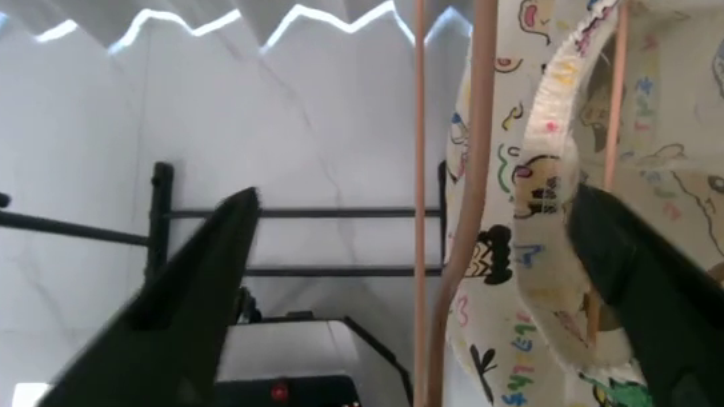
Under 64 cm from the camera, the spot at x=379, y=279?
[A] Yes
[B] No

[B]

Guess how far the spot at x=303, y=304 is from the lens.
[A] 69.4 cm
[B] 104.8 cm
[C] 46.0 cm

[B]

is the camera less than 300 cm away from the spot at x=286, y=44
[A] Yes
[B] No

[A]

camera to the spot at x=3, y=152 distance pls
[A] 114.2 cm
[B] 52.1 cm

[A]

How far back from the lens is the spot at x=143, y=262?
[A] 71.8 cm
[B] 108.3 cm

[B]

